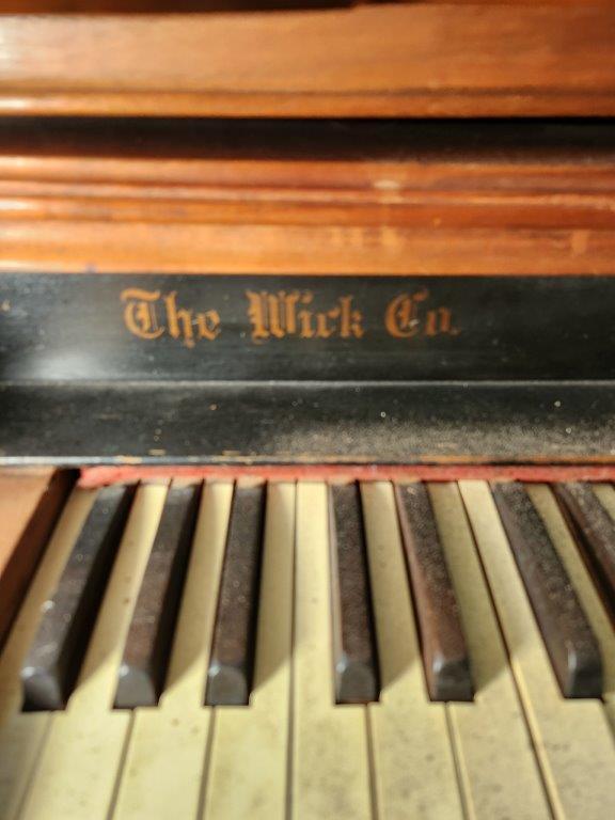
What would a ruler say the "the wick co." inscription is, lengthwise? Answer in inches. Reply in plain English.

About 4.3 in.

